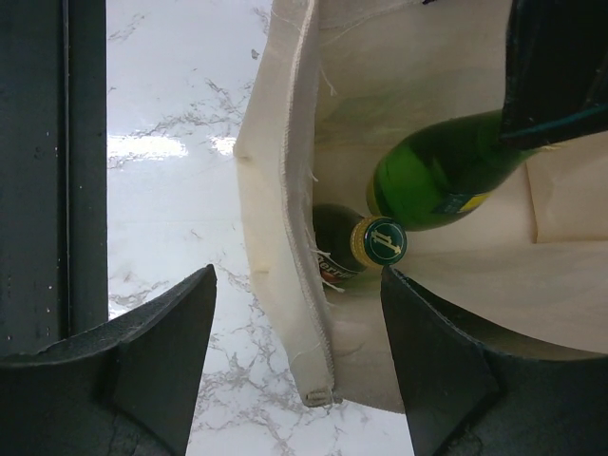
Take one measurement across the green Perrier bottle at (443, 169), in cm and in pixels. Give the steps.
True size ≈ 5.9 cm
Edge pixels: (412, 135), (476, 206)
Apparent size = √((476 − 412)² + (206 − 135)²) = 96 px
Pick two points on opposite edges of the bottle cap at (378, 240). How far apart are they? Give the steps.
True size ≈ 2.8 cm
Edge pixels: (352, 247), (404, 234)
Apparent size = √((404 − 352)² + (247 − 234)²) = 54 px
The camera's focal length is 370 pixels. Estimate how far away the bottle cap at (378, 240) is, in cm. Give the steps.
Depth = focal length × true size / apparent size = 370 × 2.8 / 54 = 19.2 cm
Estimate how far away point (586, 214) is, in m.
0.344
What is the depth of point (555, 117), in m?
0.125
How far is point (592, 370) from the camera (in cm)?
4.3
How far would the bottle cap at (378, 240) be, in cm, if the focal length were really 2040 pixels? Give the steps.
Depth = focal length × true size / apparent size = 2040 × 2.8 / 54 = 105.8 cm
